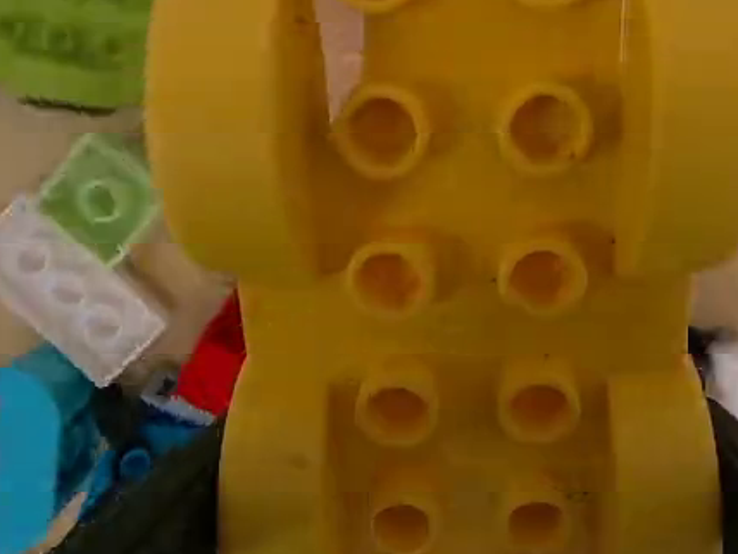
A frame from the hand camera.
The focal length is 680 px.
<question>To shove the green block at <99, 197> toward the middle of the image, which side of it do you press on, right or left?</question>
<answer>Left</answer>
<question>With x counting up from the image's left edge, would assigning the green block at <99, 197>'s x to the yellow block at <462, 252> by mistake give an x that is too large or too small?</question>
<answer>Too small</answer>
